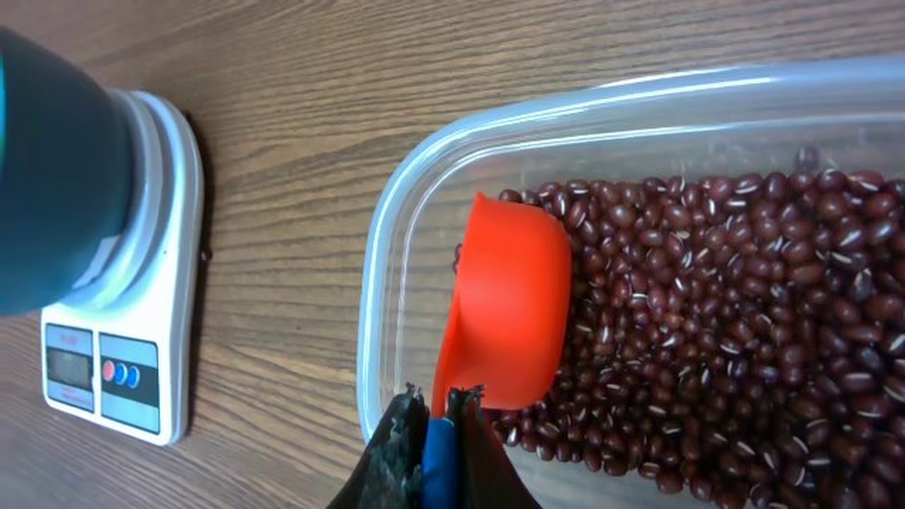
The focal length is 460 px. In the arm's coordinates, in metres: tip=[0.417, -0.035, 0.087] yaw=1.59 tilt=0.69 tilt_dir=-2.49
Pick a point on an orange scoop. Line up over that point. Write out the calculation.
Orange scoop: pixel (511, 296)
Going straight down, the gripper lands at: (497, 396)
Error right in the image ≈ 0.008 m
Error up in the image ≈ 0.027 m
Image right, in the arm's axes = (cos(yaw), sin(yaw)) = (cos(1.59), sin(1.59)) = (-0.019, 1.000)
Image up, in the arm's axes = (-sin(yaw), cos(yaw)) = (-1.000, -0.019)
Move = error right × image right + error up × image up = 0.008 × (-0.019, 1.000) + 0.027 × (-1.000, -0.019) = (-0.027, 0.007) m
New position = tip + move = (0.417, -0.035) + (-0.027, 0.007) = (0.390, -0.028) m
Distance to move = √((-0.027)² + 0.007²) = 0.028 m
Lined up to begin with (within 0.02 m)? 0.028 ≥ 0.02, so no
